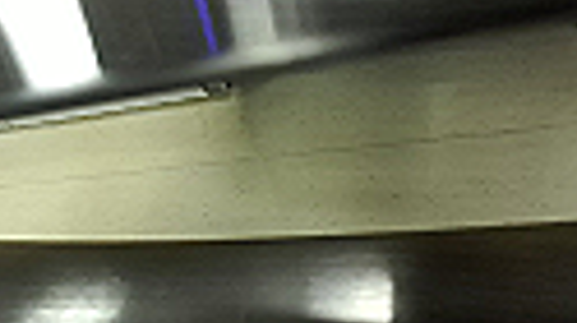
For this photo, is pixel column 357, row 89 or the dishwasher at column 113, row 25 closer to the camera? Closer: the dishwasher at column 113, row 25
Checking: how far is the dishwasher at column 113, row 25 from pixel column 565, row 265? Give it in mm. It's about 236 mm.
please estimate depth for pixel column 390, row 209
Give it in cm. Estimated at 69.7 cm.
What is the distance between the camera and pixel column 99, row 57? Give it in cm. It's about 14.6 cm away.
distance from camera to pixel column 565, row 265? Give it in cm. Maybe 21.4 cm.
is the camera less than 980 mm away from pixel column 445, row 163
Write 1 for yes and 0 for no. 1
